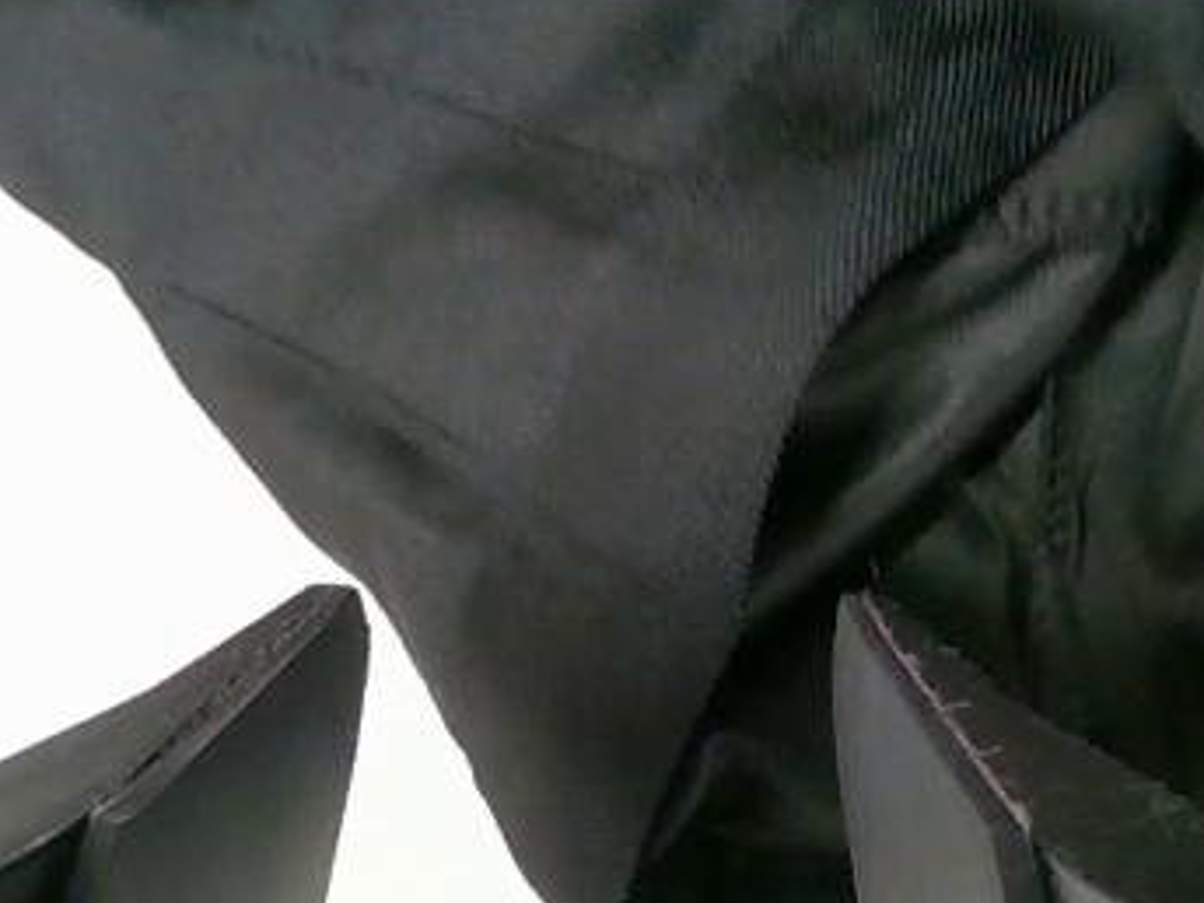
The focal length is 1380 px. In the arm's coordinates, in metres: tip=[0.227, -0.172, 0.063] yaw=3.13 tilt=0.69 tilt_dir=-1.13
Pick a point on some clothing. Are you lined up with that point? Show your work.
Clothing: at (502, 15)
Spot straight below the gripper: (654, 564)
Offset right in the image ≈ -0.025 m
Offset up in the image ≈ 0.065 m
Image right, in the arm's axes = (cos(yaw), sin(yaw)) = (cos(3.13), sin(3.13)) = (-1.000, 0.012)
Image up, in the arm's axes = (-sin(yaw), cos(yaw)) = (-0.012, -1.000)
Move = offset right · image right + offset up · image up = -0.025 · (-1.000, 0.012) + 0.065 · (-0.012, -1.000) = (0.024, -0.065) m
New position = tip + move = (0.227, -0.172) + (0.024, -0.065) = (0.251, -0.237) m
Length of the move = √(0.024² + (-0.065)²) = 0.069 m
Lined up (within 0.02 m)? 0.069 ≥ 0.02, so no
